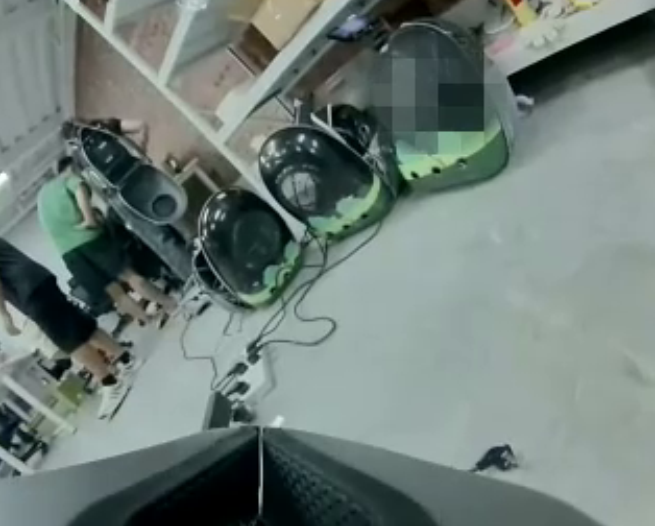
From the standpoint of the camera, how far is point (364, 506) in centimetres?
6.0

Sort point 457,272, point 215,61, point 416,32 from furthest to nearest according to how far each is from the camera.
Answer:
point 215,61 > point 416,32 > point 457,272

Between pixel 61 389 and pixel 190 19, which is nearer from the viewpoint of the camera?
pixel 190 19

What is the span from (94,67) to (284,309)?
3159mm

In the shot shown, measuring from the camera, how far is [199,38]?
1178 mm

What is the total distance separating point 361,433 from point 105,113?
3.791 metres

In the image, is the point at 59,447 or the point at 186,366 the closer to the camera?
the point at 186,366

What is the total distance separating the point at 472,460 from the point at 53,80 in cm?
451.5

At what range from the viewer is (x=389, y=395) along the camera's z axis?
48.9 cm

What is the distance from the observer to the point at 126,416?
1223mm

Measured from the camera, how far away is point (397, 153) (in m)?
0.824

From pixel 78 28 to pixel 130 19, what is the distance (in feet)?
5.365

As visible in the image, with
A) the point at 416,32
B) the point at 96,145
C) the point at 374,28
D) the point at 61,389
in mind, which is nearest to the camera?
the point at 416,32

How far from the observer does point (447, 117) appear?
66.9 cm

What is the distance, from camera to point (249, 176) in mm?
1553

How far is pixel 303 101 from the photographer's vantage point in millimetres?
1021

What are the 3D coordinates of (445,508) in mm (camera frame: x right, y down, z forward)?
(28, 53, 58)

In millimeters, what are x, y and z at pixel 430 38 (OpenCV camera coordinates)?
(256, -516, 645)

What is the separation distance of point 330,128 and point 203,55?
1.056 m

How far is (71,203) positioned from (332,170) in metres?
1.972

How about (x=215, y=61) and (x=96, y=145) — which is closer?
(x=96, y=145)

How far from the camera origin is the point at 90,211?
1777mm

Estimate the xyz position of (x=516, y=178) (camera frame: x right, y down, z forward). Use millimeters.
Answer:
(428, -187, 666)
